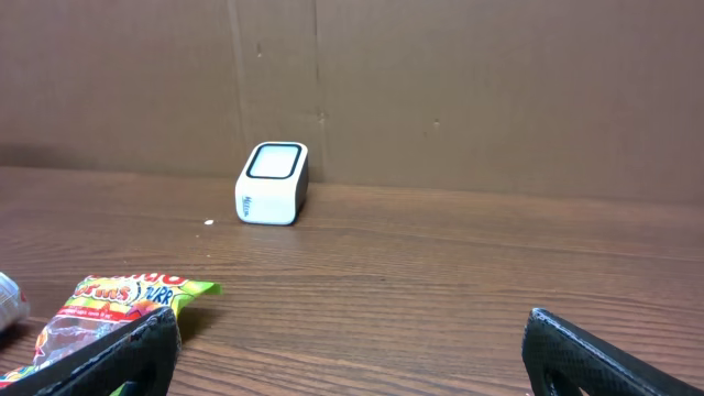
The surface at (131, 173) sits 72.9 cm from the camera.
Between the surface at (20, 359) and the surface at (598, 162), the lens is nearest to the surface at (20, 359).
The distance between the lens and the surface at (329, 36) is 56.1 cm.
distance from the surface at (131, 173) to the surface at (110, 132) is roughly 8.9 cm
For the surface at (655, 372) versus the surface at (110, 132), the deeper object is the surface at (110, 132).
